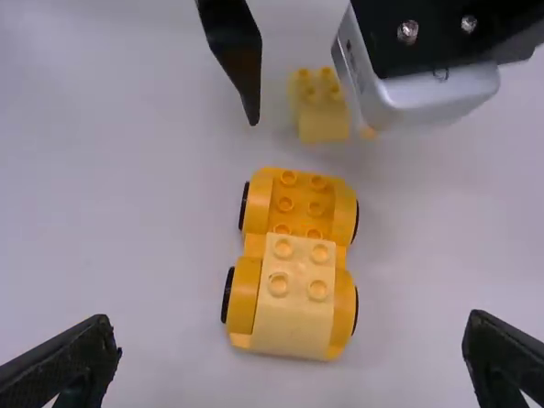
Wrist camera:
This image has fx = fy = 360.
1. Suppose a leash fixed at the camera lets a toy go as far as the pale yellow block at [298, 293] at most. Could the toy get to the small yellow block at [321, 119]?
No
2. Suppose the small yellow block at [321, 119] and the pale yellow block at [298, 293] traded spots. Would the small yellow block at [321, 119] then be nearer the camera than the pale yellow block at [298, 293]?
Yes
